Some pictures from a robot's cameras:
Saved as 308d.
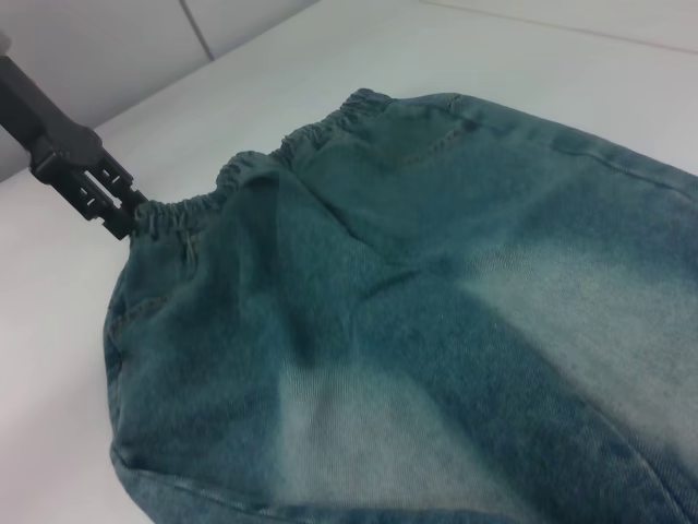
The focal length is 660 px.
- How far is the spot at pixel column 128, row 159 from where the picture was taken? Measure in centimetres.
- Along the camera's viewing axis, the spot at pixel column 128, row 159 is 69cm out.
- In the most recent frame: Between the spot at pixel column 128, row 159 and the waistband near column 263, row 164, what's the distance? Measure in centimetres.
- Taking depth into account, the spot at pixel column 128, row 159 and the waistband near column 263, row 164 are 30cm apart.
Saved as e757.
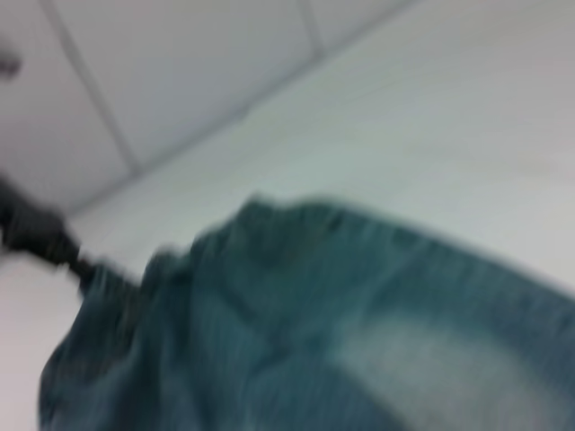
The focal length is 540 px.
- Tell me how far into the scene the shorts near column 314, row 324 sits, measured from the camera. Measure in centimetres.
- The photo places the shorts near column 314, row 324 at a depth of 40cm.
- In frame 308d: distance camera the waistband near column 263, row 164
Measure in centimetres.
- Along the camera's viewing axis, the waistband near column 263, row 164 is 45cm out.
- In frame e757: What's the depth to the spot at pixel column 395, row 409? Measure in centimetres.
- Looking through the camera, the spot at pixel column 395, row 409 is about 32cm away.
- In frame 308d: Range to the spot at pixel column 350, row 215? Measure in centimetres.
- The spot at pixel column 350, row 215 lies at roughly 41cm from the camera.
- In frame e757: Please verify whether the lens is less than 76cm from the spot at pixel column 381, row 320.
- Yes
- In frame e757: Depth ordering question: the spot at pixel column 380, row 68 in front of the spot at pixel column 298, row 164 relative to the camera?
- No
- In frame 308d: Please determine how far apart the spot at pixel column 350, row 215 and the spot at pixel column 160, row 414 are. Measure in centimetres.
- The direct distance between the spot at pixel column 350, row 215 and the spot at pixel column 160, row 414 works out to 16cm.
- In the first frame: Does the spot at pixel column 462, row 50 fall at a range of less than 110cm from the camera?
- Yes
